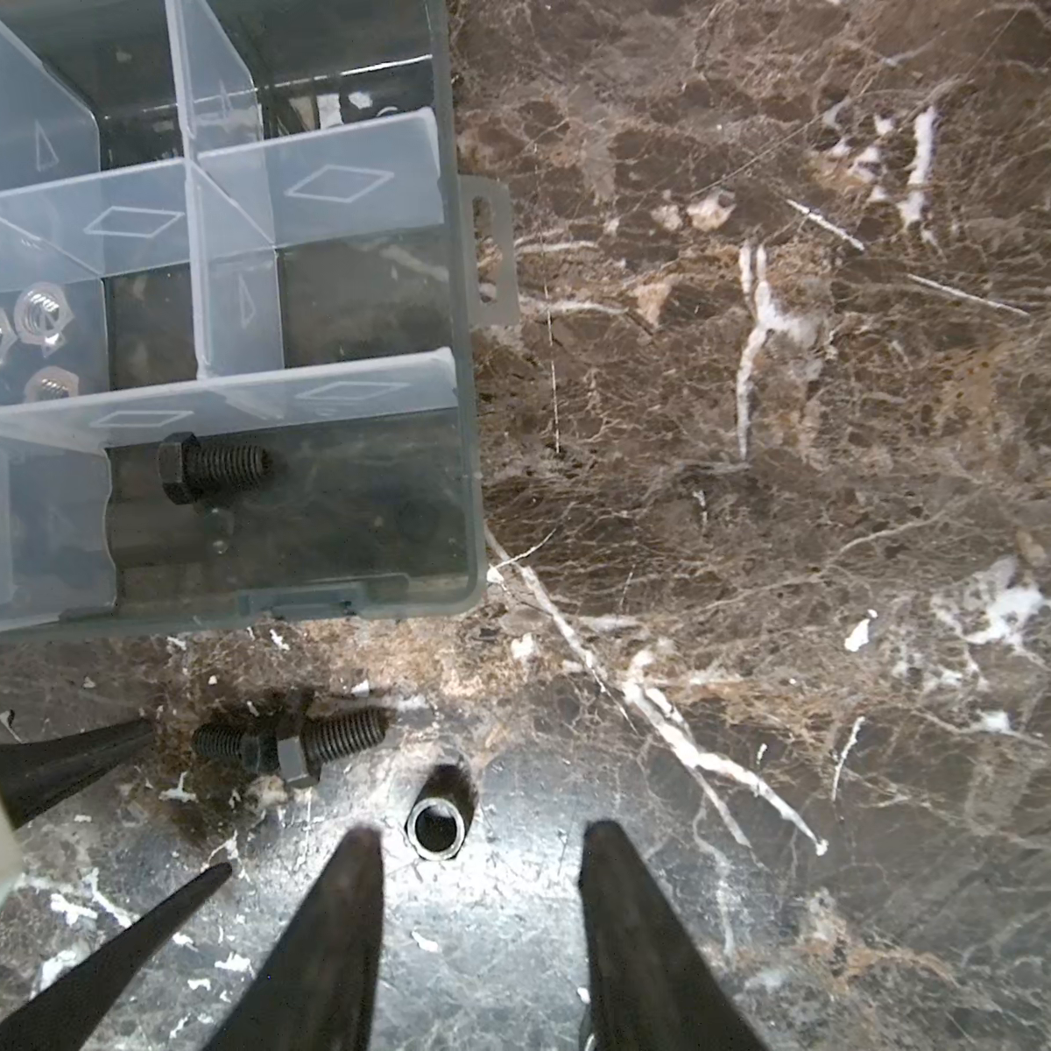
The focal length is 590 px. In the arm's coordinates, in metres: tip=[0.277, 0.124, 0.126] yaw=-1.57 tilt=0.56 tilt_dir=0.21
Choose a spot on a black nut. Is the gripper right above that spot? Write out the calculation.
Black nut: at (437, 824)
Where the gripper would land: (526, 702)
Gap right in the picture: about -0.030 m
Gap up in the picture: about -0.039 m
Picture right, in the arm's axes = (cos(yaw), sin(yaw)) = (cos(-1.57), sin(-1.57)) = (0.001, -1.000)
Picture up, in the arm's axes = (-sin(yaw), cos(yaw)) = (1.000, 0.001)
Move = gap right * picture right + gap up * picture up = -0.030 * (0.001, -1.000) + (-0.039) * (1.000, 0.001) = (-0.039, 0.030) m
Target = tip + move = (0.277, 0.124) + (-0.039, 0.030) = (0.238, 0.154) m
Length of the move = sqrt((-0.039)^2 + 0.030^2) = 0.049 m
Lined up (within 0.02 m)? 0.049 >= 0.02, so no
